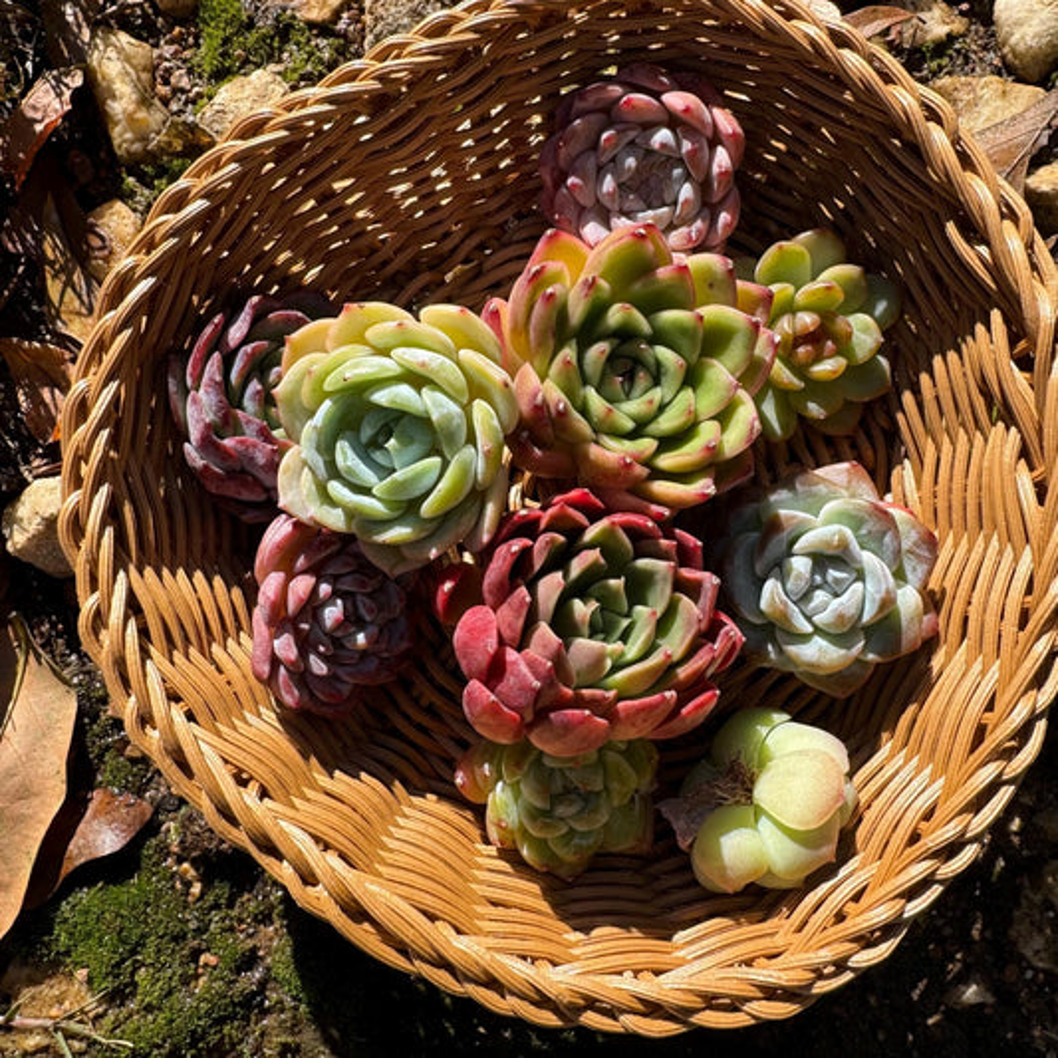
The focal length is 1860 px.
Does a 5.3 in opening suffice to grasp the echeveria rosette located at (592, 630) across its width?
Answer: yes
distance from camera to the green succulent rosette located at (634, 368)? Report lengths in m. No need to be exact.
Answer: about 0.46 m
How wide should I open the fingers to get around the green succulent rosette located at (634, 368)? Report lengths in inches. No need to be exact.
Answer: about 3 in
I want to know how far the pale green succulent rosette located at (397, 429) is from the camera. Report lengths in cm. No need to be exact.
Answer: about 44 cm
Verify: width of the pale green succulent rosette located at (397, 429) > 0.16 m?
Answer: no
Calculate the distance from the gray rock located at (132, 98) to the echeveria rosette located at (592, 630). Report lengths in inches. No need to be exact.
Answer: about 10 in
